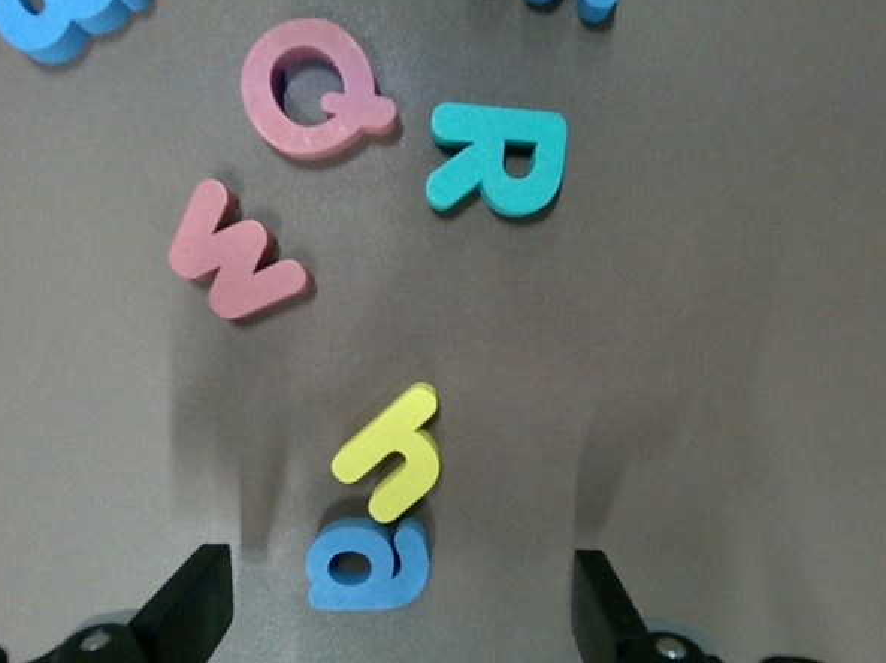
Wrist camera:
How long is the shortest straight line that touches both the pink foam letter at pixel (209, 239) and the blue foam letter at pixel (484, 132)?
4 cm

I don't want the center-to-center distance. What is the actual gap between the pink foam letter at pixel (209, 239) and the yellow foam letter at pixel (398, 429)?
4 cm

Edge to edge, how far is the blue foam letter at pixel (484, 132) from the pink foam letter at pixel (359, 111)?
1 cm

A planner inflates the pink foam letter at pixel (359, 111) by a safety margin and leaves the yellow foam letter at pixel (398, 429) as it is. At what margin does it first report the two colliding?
6 cm

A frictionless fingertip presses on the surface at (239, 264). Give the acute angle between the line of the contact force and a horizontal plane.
89 degrees

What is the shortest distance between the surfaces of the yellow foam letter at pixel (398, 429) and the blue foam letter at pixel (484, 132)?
4 cm

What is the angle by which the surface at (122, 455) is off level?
0 degrees

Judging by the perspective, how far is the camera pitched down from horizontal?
86 degrees

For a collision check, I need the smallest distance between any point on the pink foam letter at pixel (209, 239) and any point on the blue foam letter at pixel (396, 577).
6 cm

